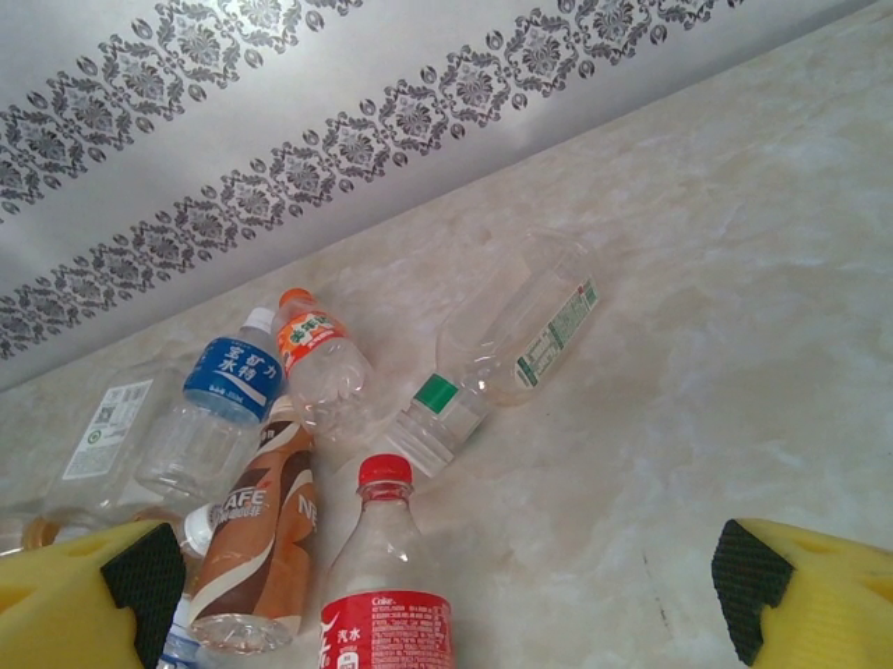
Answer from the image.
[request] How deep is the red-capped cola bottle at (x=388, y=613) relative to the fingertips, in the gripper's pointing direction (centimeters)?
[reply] 9.3cm.
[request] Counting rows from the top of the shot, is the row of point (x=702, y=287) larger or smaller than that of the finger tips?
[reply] The row number is smaller for point (x=702, y=287).
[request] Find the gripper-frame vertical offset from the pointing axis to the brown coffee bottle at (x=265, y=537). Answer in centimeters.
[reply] You'd move 15.7cm down.
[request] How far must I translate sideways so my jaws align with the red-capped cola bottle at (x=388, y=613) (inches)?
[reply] Just about 1.0in to the left.
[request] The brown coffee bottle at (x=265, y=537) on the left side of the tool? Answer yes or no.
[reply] Yes
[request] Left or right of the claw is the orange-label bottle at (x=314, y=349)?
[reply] Easy: left.
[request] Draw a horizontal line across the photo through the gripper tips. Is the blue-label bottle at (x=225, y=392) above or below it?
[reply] In the photo, the blue-label bottle at (x=225, y=392) is above the gripper tips.
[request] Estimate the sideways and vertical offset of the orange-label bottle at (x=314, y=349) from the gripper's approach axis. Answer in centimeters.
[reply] Shift 9.0cm to the left and 9.6cm down.
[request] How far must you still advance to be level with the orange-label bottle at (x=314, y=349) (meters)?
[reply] Estimated 0.267m.
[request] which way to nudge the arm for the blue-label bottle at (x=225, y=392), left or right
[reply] The answer is left.
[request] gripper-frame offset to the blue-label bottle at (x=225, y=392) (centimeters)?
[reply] It's 16.2cm to the left, 13.7cm down and 27.8cm forward in the gripper's frame.
